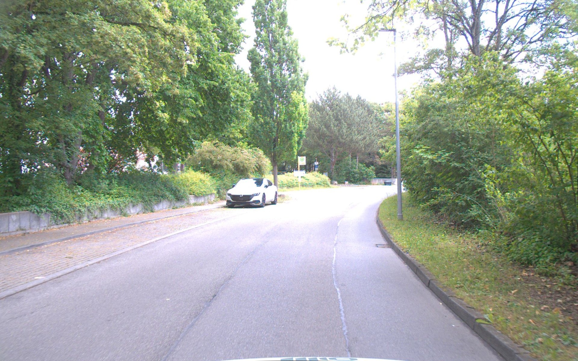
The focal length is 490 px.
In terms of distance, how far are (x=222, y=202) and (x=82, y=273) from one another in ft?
66.4

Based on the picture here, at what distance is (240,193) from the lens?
2362cm

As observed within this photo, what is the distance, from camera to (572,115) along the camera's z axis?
24.4 ft

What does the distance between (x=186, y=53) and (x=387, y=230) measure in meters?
6.86

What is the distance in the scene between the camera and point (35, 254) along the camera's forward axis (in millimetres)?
9187

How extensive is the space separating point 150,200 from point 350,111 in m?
55.9

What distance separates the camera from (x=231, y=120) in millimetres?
21956

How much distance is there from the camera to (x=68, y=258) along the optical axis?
880 centimetres

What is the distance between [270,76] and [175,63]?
1789cm

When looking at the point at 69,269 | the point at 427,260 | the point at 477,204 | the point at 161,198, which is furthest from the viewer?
the point at 161,198

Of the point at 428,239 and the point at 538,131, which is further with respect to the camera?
the point at 428,239

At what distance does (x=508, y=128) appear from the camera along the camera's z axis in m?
8.41

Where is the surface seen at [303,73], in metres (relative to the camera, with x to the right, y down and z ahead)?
(0.67, -6.44, 31.66)

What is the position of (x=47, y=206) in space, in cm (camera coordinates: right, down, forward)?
(-665, 75, 1312)

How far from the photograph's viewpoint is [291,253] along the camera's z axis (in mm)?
9839

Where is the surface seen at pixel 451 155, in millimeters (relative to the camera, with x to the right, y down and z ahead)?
(4500, -591, 13870)

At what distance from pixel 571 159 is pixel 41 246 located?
10246mm

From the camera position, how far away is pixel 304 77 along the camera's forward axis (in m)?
31.5

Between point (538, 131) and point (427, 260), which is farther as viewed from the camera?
point (427, 260)

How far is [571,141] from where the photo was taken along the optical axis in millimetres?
7893

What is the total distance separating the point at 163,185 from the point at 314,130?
50.8 m

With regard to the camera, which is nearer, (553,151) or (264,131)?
(553,151)

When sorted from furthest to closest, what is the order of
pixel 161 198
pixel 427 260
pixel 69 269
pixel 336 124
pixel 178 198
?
pixel 336 124 > pixel 178 198 > pixel 161 198 > pixel 427 260 > pixel 69 269
